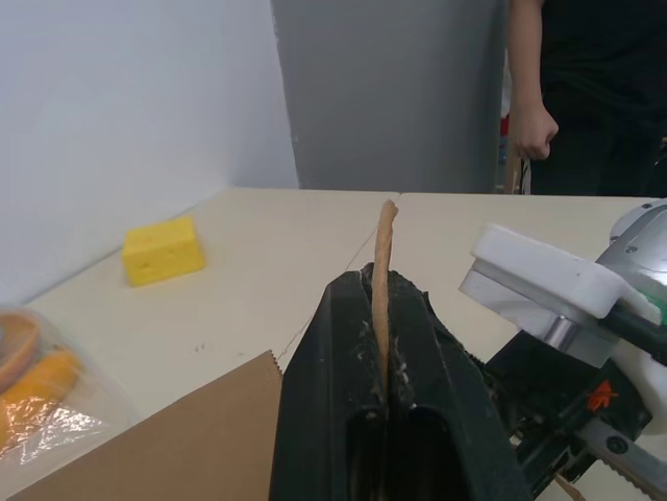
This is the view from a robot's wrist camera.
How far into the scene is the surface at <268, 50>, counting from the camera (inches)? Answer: It's about 36.1 in away.
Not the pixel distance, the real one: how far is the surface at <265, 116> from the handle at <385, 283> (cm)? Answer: My estimate is 94.0 cm.
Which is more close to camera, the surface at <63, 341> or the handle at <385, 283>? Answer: The handle at <385, 283>, it seems.
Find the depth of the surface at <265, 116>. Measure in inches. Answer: Approximately 37.2 in.
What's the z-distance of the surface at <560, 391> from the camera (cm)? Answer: About 13.9 cm from the camera.
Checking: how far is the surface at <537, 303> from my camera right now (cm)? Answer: The surface at <537, 303> sits about 10.8 cm away.
